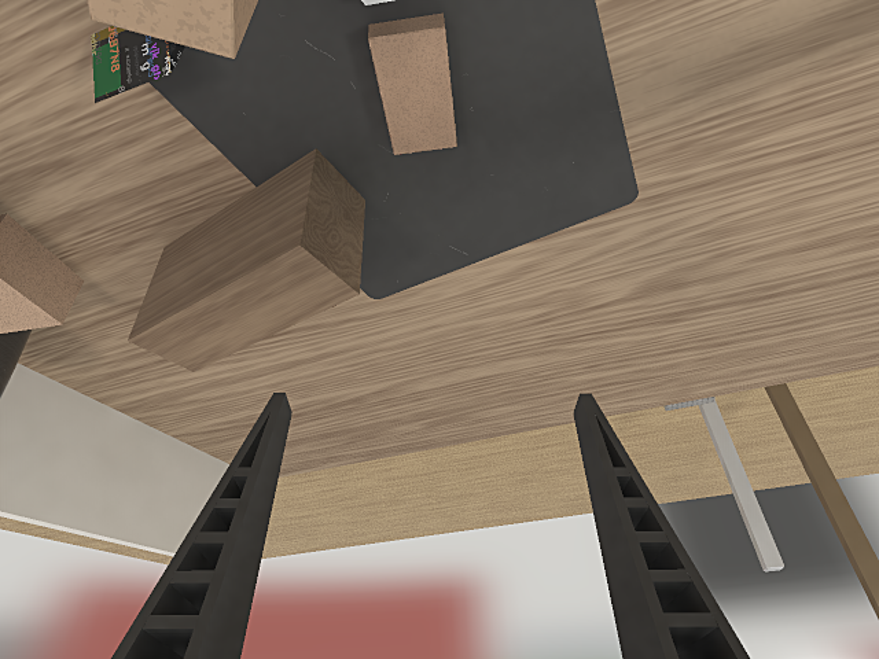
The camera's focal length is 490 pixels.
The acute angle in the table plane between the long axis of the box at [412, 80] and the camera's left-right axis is 83 deg.
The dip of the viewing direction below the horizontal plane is 36 deg.
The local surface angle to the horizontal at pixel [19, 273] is 90 deg.
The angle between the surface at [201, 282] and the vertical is 0 deg.
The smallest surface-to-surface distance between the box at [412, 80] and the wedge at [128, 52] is 0.13 m.
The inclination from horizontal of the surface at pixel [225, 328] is 0 deg.
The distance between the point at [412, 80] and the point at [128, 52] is 0.19 m.
